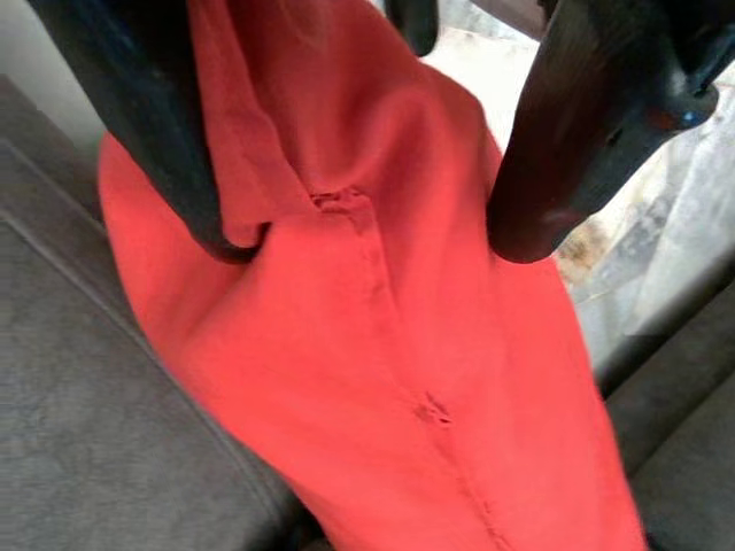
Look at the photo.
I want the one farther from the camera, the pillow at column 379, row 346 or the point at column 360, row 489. The point at column 360, row 489
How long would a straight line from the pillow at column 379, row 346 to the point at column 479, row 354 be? Around 2.4 cm
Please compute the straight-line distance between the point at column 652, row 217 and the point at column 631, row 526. Around 90.3 cm
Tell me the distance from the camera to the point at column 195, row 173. Around 6.1 cm
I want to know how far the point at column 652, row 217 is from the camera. Around 91.5 cm
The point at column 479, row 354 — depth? Around 9.0 cm
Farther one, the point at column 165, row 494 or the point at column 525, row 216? The point at column 165, row 494
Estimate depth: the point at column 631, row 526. Around 17.3 cm
